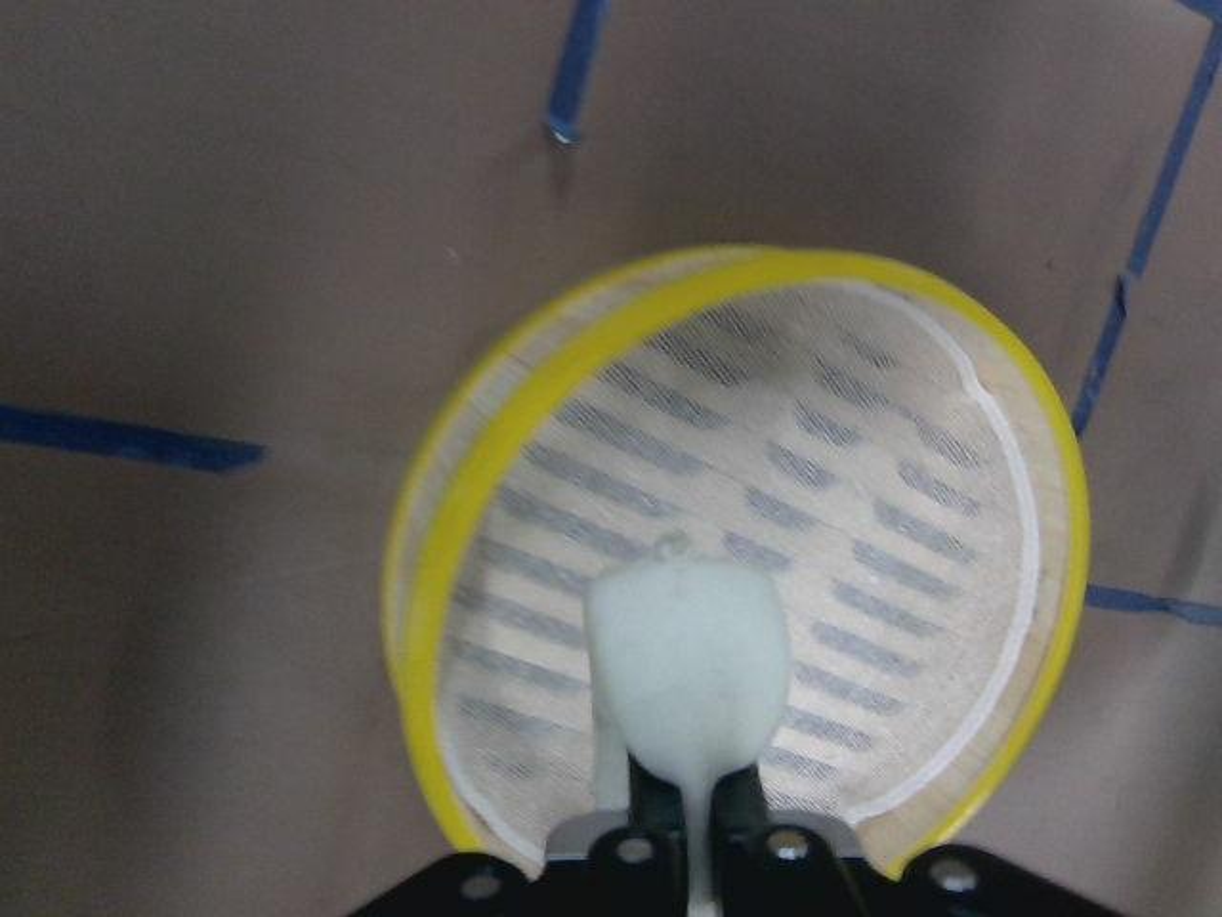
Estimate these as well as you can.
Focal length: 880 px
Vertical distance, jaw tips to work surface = 138 mm
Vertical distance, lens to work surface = 266 mm
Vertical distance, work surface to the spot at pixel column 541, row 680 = 25 mm
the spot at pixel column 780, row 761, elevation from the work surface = 34 mm
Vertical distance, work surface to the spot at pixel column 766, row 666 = 144 mm
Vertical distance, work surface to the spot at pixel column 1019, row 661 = 59 mm
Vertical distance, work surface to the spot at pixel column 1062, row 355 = 0 mm
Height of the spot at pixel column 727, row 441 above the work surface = 28 mm
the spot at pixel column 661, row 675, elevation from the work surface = 143 mm
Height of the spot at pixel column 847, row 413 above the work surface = 34 mm
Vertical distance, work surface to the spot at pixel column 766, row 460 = 29 mm
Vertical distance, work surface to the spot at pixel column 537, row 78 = 0 mm
